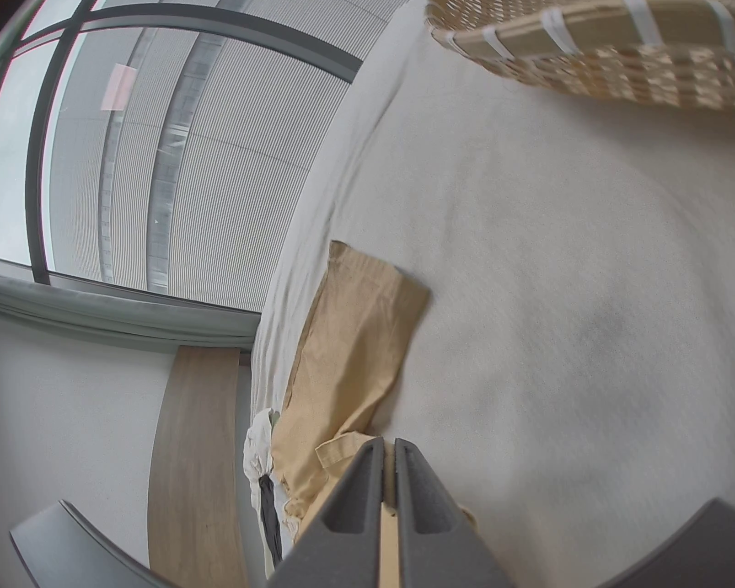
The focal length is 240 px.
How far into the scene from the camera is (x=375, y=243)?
0.867ft

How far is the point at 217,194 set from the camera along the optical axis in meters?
0.998

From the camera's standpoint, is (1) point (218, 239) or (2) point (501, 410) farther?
(1) point (218, 239)

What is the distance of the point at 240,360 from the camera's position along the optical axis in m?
1.359

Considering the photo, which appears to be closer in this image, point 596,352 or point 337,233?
point 596,352

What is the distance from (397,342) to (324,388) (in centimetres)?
17.7

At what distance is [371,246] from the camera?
271 mm

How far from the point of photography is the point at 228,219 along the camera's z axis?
3.527 ft

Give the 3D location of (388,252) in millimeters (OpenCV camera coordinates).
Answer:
(21, -42, 236)

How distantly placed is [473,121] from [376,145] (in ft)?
0.677

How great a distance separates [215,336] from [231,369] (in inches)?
8.55

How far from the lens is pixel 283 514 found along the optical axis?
0.356m

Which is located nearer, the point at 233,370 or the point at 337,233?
the point at 337,233

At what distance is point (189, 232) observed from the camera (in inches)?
40.94

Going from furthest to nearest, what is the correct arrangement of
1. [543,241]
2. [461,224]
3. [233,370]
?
[233,370] > [461,224] > [543,241]

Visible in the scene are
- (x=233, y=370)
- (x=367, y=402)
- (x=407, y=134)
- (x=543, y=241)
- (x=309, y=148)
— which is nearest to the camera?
(x=543, y=241)

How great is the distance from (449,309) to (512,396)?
68mm

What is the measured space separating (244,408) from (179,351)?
1.746 ft

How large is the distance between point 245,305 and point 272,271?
28.9 cm

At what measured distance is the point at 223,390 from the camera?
43.54 inches

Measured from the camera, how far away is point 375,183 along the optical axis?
30.2 cm

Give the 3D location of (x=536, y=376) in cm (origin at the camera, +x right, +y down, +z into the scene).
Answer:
(7.8, 3.7, 8.9)

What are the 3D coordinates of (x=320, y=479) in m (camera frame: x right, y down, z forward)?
(-0.061, 0.221, 0.234)
